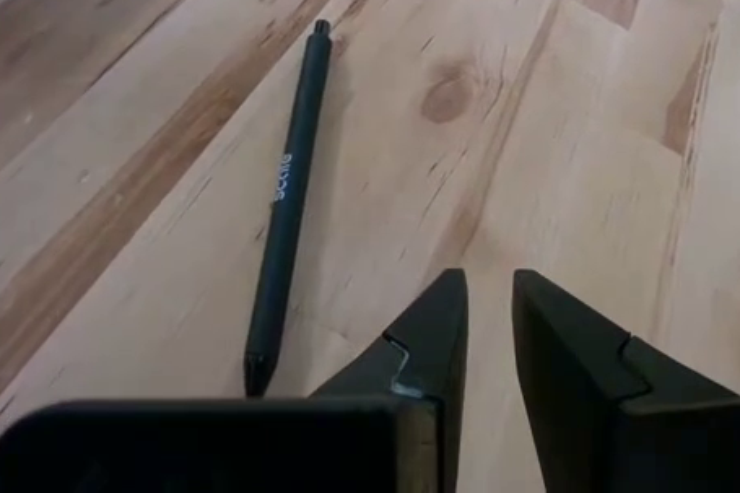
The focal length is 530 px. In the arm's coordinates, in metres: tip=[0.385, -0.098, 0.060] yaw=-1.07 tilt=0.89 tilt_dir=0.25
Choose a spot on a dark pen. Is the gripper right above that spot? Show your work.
Dark pen: pixel (293, 170)
Going straight down, the gripper lands at: (416, 368)
Error right in the image ~ -0.047 m
Error up in the image ~ 0.064 m
Image right, in the arm's axes = (cos(yaw), sin(yaw)) = (cos(-1.07), sin(-1.07)) = (0.480, -0.877)
Image up, in the arm's axes = (-sin(yaw), cos(yaw)) = (0.877, 0.480)
Move = error right * image right + error up * image up = -0.047 * (0.480, -0.877) + 0.064 * (0.877, 0.480) = (0.034, 0.072) m
New position = tip + move = (0.385, -0.098) + (0.034, 0.072) = (0.419, -0.026) m
Length of the move = sqrt(0.034**2 + 0.072**2) = 0.080 m
Lined up (within 0.02 m)? 0.080 >= 0.02, so no
